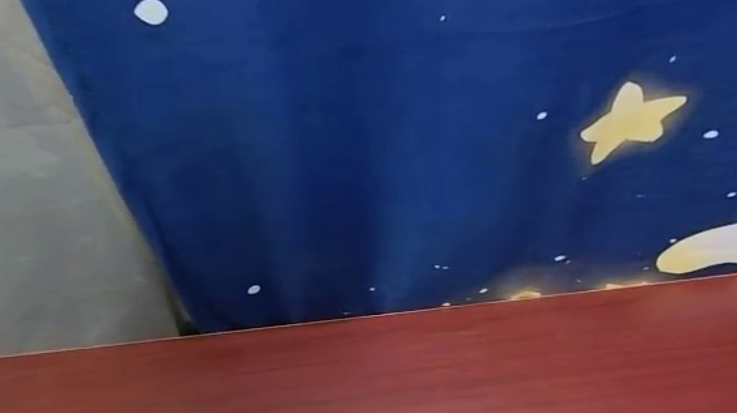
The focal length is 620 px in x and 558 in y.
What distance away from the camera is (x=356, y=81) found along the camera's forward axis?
419 millimetres

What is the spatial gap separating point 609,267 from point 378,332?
23.0 centimetres

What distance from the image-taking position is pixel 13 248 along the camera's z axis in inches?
18.13

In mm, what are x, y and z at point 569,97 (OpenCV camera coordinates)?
(138, -81, 456)

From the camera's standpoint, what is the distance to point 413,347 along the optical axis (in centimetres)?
54.6

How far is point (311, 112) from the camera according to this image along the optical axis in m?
0.427

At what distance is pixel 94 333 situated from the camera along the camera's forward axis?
0.551 meters

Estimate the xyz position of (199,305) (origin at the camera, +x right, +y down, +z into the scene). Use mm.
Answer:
(-155, 100, 550)

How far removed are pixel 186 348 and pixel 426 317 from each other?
0.760 feet

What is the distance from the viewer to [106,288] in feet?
1.668

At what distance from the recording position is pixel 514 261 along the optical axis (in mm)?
570

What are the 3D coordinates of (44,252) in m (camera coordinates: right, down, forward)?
(-0.253, 0.039, 0.467)

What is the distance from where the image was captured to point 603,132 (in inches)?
19.32

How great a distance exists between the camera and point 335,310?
0.587 m

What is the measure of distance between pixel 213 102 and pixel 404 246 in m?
0.210
